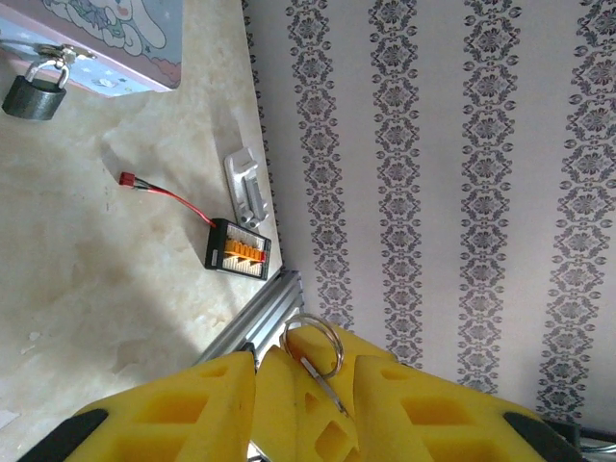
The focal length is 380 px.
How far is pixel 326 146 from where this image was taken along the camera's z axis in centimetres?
66.0

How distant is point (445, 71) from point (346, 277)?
0.392m

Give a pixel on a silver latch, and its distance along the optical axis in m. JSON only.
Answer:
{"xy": [248, 186], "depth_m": 0.542}

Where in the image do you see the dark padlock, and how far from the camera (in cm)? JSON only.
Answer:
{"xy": [34, 94], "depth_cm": 25.8}

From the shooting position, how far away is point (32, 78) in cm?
25.4

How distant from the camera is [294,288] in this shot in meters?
0.749

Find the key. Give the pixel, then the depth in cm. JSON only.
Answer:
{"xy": [324, 386], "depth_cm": 12.0}

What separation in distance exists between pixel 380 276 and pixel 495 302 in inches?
7.88

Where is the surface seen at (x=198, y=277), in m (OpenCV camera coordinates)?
(-0.128, 0.054, 0.470)

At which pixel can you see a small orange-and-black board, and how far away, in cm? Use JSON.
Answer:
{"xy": [239, 252], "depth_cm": 51.0}

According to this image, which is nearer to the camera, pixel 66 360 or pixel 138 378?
pixel 66 360

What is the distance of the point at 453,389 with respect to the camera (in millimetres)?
72

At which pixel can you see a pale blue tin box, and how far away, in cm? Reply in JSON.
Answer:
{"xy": [107, 39], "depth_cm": 25.3}

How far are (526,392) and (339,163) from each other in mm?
541

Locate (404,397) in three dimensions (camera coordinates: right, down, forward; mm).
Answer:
(19, 30, 70)

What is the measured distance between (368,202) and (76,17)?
512 millimetres

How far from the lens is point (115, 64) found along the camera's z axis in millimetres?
266

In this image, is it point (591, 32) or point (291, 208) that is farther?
point (291, 208)

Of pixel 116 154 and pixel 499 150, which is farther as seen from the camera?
pixel 499 150

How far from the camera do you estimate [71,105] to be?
30.9 cm

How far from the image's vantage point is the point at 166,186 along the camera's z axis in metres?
0.414

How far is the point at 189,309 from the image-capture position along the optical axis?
453 millimetres
